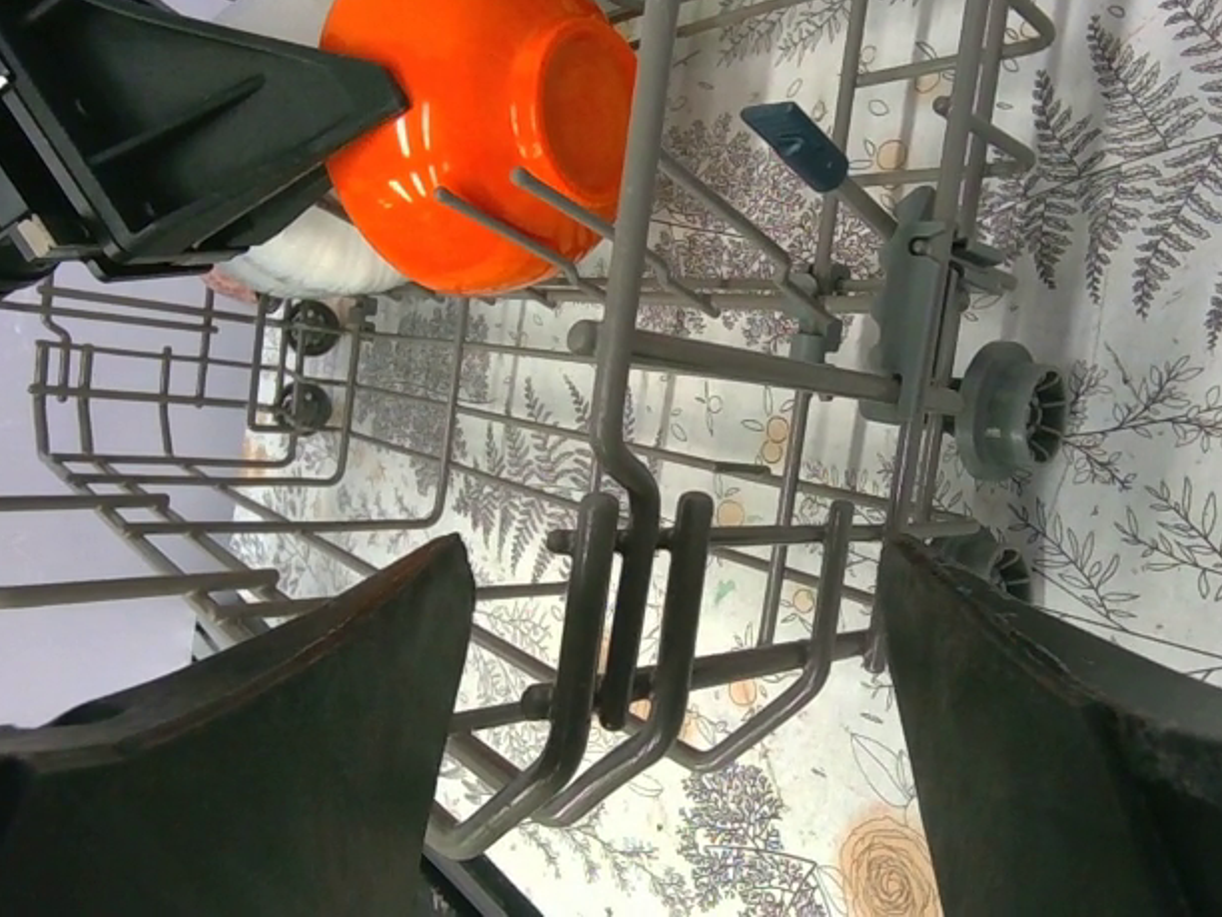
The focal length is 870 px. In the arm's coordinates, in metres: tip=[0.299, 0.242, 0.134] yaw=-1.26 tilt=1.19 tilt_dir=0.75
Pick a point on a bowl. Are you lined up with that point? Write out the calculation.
Bowl: pixel (502, 48)
Where the gripper would land if it went straight down: (1012, 552)
Error right in the picture: about -0.084 m
Error up in the picture: about 0.137 m
Picture right, in the arm's axes = (cos(yaw), sin(yaw)) = (cos(-1.26), sin(-1.26)) = (0.306, -0.952)
Picture up, in the arm's axes = (-sin(yaw), cos(yaw)) = (0.952, 0.306)
Move = error right * picture right + error up * picture up = -0.084 * (0.306, -0.952) + 0.137 * (0.952, 0.306) = (0.105, 0.122) m
Target = tip + move = (0.299, 0.242) + (0.105, 0.122) = (0.404, 0.364) m
Distance to move = sqrt(0.105^2 + 0.122^2) = 0.161 m
Lined up (within 0.02 m)? 0.161 >= 0.02, so no
